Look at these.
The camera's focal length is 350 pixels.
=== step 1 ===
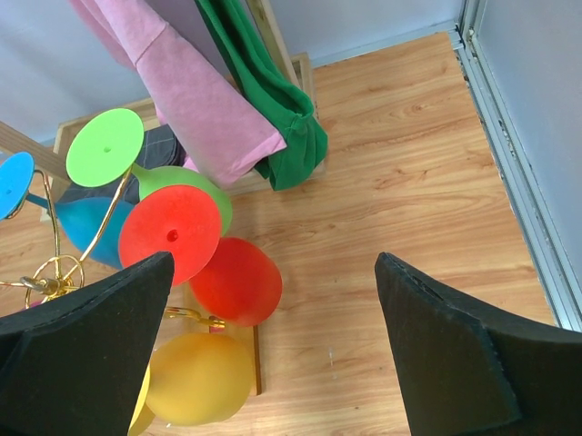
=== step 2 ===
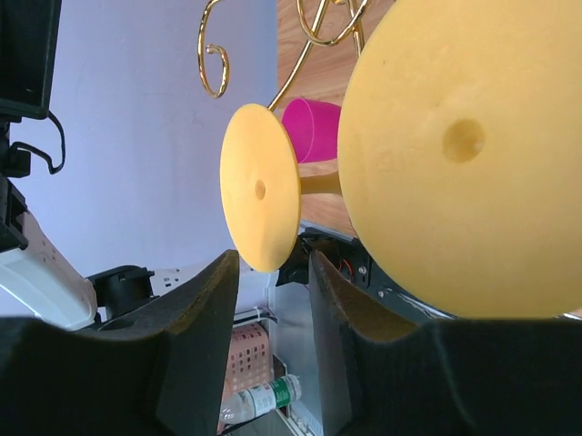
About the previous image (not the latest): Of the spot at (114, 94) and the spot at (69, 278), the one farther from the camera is the spot at (114, 94).
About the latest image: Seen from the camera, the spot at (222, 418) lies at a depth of 78.4 centimeters.
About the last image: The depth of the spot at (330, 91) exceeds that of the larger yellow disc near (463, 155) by 57.9 centimeters.
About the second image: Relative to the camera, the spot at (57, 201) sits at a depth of 69.9 centimeters.
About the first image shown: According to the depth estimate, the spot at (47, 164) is 69.9 centimeters from the camera.
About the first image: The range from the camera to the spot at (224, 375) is 32.3 centimeters.
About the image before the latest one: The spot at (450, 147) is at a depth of 56.3 centimeters.
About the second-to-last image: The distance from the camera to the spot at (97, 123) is 30.6 centimeters.
